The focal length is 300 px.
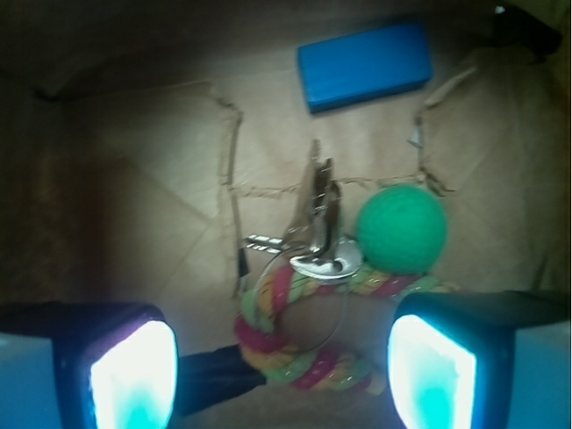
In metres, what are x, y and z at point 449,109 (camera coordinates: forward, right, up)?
(0.146, 0.091, 0.056)

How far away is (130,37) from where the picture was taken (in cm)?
13.4

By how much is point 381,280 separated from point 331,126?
0.081 metres

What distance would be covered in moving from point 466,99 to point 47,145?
8.64 inches

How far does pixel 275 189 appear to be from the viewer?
0.499 feet

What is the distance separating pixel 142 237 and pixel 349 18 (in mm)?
153

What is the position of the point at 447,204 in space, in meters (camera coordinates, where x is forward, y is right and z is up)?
(0.149, 0.091, 0.008)

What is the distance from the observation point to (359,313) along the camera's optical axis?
0.152m

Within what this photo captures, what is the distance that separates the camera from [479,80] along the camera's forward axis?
0.471 feet

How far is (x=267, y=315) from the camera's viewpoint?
0.136 meters

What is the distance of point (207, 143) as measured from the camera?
15.1cm

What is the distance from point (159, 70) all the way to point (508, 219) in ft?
0.653

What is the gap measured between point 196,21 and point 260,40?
0.032 m

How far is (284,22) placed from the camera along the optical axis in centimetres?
14.2

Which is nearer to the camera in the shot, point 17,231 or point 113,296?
point 17,231

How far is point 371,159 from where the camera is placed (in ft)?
0.495

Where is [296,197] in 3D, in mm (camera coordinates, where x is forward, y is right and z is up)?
(153, 13, 11)

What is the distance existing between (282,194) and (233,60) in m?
0.073

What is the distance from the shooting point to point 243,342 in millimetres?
129
